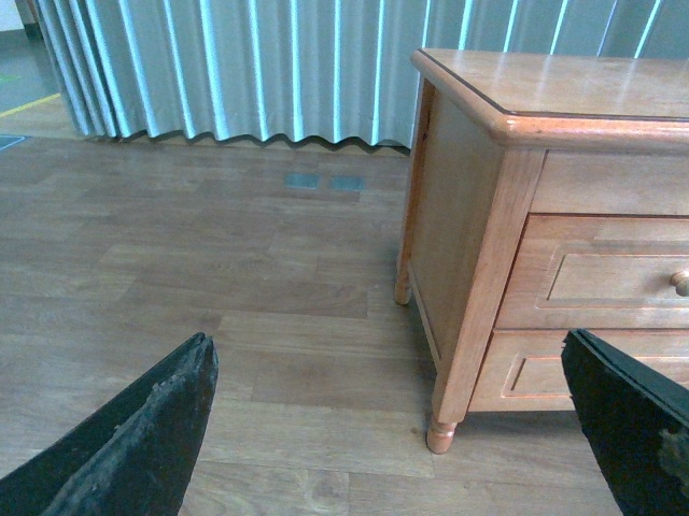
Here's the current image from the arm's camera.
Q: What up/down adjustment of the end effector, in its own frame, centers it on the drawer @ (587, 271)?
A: Down 171 millimetres.
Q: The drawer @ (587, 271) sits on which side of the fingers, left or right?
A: Right.
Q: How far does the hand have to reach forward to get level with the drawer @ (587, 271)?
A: 317 millimetres.
